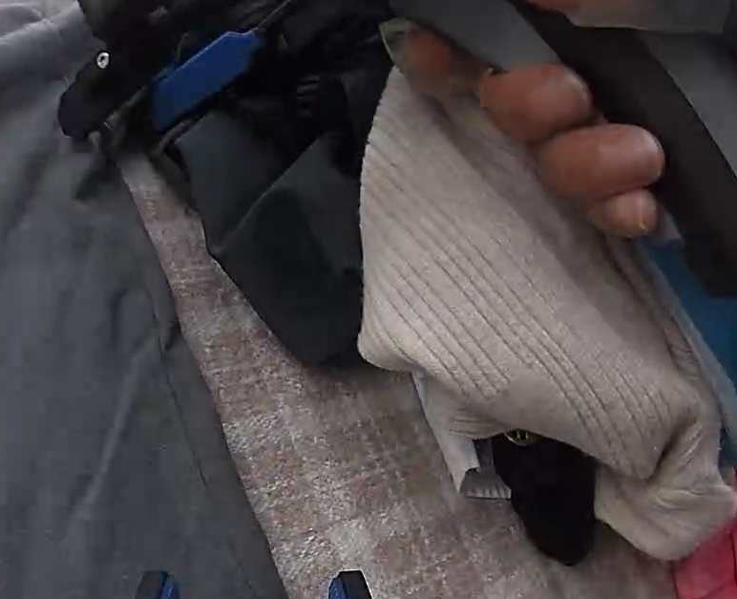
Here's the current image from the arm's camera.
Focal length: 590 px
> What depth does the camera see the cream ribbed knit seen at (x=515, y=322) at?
0.145 m
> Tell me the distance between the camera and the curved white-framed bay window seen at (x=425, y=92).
No curved white-framed bay window visible
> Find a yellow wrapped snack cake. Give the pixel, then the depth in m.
No yellow wrapped snack cake in this image
